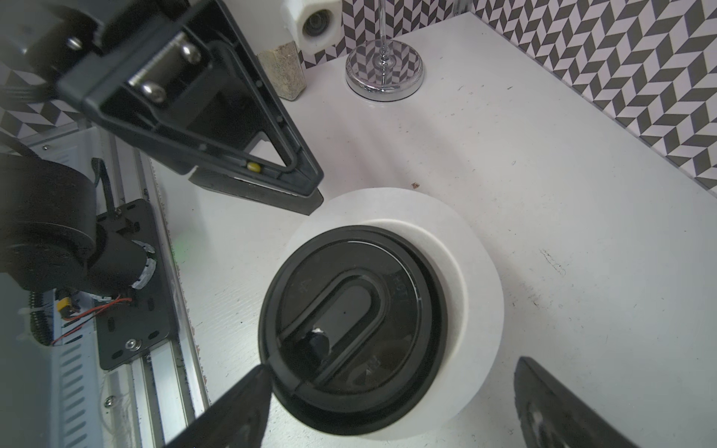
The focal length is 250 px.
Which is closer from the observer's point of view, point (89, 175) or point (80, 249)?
point (80, 249)

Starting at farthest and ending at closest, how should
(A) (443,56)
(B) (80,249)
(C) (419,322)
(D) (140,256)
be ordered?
(A) (443,56) > (D) (140,256) > (B) (80,249) > (C) (419,322)

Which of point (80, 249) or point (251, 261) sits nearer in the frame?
point (80, 249)

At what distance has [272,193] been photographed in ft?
0.448

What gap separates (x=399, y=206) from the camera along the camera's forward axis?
0.485 feet

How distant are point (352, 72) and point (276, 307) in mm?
469

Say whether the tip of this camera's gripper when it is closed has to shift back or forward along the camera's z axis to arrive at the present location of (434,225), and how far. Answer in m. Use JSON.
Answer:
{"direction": "forward", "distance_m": 0.048}

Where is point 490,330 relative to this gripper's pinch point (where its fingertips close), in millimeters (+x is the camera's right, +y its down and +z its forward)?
(56, -6, 27)

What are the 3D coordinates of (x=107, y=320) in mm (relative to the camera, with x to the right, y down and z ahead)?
(-297, 91, 279)

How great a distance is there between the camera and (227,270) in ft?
1.035

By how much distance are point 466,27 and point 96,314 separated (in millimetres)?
808

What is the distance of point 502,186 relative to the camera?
38.7cm

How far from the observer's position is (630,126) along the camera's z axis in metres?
0.417

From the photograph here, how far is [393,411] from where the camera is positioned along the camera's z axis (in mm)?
105

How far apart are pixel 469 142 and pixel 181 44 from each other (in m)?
0.413

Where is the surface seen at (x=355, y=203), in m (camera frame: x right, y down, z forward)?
(-0.011, -0.016, 0.151)

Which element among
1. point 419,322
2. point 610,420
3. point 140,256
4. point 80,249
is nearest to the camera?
point 419,322

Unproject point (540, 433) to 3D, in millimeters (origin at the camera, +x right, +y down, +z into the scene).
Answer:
(50, 56, 75)

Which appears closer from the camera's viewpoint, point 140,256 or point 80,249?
point 80,249

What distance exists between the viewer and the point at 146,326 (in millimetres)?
277

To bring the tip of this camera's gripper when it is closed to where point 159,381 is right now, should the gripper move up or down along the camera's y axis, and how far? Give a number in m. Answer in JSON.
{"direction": "down", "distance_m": 0.095}

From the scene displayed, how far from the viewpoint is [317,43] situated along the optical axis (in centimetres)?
16.4

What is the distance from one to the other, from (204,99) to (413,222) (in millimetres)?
119

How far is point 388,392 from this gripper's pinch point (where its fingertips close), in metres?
0.017

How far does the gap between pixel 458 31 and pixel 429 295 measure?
0.668 meters

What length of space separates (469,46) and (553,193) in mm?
375

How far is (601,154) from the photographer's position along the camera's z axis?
1.372 ft
